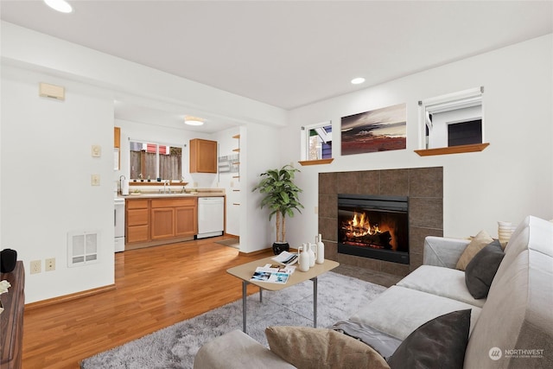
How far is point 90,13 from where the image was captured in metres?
2.17

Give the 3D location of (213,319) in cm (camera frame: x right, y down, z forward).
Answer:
(-54, 117, 232)

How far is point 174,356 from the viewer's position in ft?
5.93

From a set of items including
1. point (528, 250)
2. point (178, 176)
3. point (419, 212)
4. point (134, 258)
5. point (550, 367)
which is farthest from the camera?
point (178, 176)

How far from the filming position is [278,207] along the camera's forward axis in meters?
4.35

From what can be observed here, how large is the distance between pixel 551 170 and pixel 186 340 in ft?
11.5

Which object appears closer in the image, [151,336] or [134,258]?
[151,336]

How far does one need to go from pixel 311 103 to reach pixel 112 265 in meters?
3.63

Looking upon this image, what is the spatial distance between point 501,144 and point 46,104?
458 cm

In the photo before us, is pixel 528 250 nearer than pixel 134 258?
Yes

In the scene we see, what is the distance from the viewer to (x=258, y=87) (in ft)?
12.4

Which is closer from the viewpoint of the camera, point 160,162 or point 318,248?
point 318,248

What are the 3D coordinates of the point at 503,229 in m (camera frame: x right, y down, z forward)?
(2.04, 0.40, 2.40)

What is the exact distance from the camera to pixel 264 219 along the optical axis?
482cm

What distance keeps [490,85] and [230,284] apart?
3.59 meters

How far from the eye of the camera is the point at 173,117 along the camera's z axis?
5.25 meters

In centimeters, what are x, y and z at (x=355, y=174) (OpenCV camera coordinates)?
(116, -15, 392)

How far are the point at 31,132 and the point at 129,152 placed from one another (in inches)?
124

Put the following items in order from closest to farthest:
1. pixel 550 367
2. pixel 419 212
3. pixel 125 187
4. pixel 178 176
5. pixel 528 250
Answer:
pixel 550 367, pixel 528 250, pixel 419 212, pixel 125 187, pixel 178 176

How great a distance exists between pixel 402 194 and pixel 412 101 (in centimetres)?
118

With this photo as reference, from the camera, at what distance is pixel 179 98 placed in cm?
337

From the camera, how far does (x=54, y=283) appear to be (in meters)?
2.68

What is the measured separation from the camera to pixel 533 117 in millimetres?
2566
